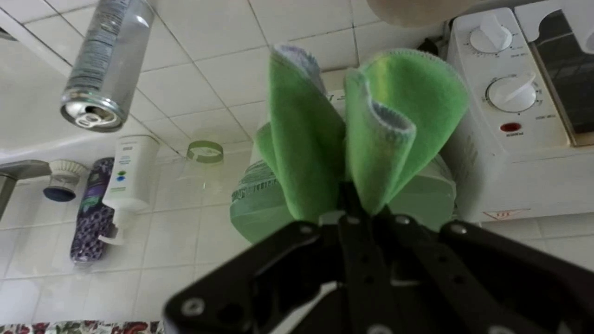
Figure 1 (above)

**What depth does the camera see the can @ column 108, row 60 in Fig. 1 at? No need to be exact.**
13in.

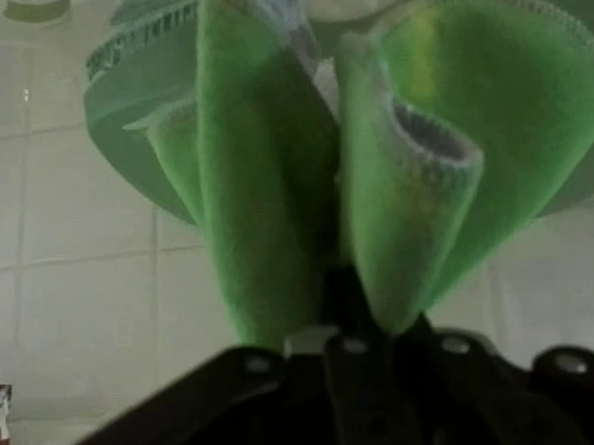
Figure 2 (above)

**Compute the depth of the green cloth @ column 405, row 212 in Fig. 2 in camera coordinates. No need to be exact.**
5in.

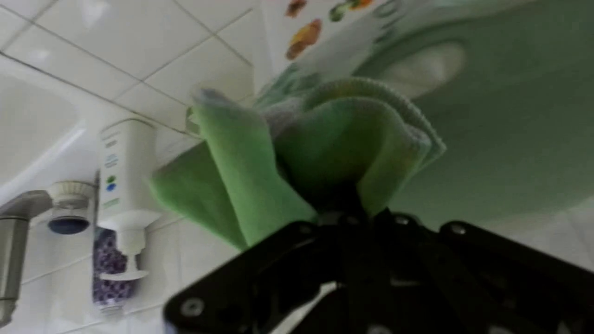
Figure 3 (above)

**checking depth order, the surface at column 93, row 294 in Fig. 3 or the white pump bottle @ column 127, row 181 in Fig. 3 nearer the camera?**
The white pump bottle @ column 127, row 181 in Fig. 3.

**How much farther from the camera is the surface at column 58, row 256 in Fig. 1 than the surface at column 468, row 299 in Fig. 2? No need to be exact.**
10in.

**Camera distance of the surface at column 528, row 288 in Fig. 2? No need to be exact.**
17in.

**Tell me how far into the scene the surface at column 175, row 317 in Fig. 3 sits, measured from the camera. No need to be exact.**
3in.

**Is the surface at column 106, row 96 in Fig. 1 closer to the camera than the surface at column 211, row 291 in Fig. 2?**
Yes.

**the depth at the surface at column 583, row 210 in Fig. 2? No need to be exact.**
18in.

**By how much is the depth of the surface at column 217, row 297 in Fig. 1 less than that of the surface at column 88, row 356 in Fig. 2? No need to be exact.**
16in.

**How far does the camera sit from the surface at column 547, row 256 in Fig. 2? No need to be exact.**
17in.

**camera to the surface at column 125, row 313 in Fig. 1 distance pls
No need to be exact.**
24in.

